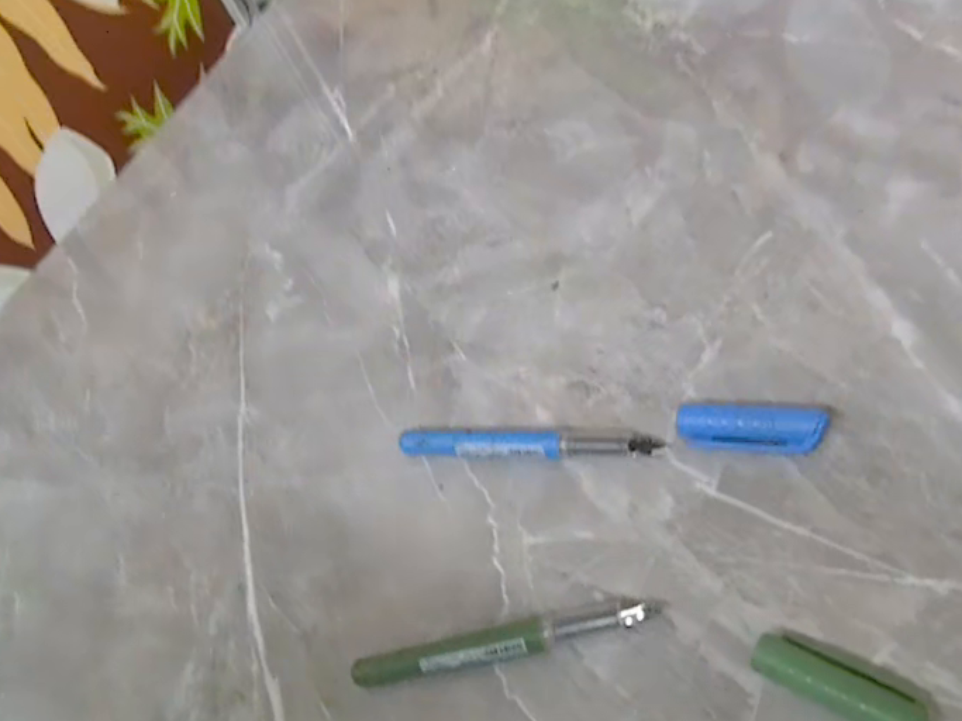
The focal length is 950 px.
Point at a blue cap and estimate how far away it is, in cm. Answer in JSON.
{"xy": [714, 425], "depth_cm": 37.5}
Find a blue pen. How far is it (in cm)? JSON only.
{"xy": [433, 442], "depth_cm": 42.4}
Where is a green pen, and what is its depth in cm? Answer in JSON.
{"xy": [526, 637], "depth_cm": 35.3}
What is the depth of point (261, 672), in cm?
39.7
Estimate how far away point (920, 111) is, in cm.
44.1
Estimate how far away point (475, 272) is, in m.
0.49
